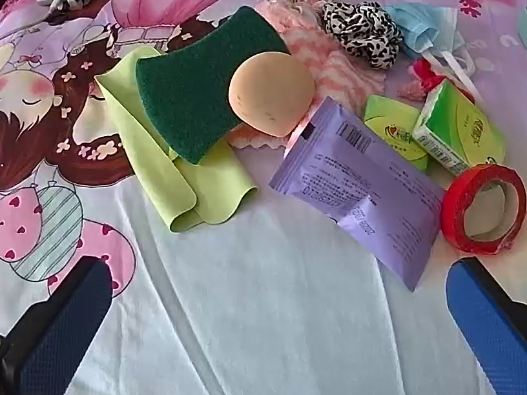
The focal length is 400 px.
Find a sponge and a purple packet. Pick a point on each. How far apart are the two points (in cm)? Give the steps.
Sponge: pixel (183, 86), depth ≈ 24.1 cm
Purple packet: pixel (341, 167), depth ≈ 20.3 cm
Difference across the image ≈ 10.4 cm
Depth difference = 24.1 - 20.3 = 3.8 cm
Total distance = sqrt(difference across the image^2 + depth difference^2) = sqrt(10.4^2 + 3.8^2) = 11.1 cm
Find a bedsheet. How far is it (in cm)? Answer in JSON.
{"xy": [258, 377], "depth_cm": 18.3}
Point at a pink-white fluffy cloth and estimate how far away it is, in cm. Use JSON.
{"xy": [341, 80], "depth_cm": 26.3}
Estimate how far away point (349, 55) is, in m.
0.302
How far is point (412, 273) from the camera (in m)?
0.205
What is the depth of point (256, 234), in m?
0.234
